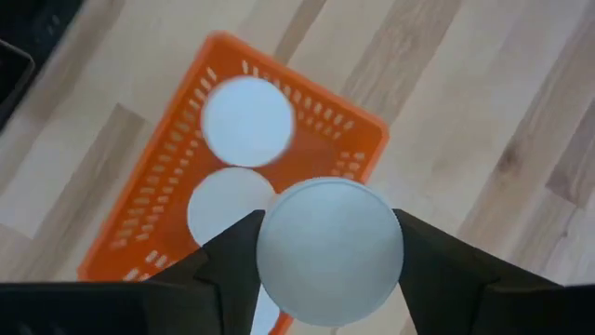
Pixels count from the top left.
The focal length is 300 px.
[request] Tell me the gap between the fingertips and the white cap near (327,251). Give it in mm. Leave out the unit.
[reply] 19
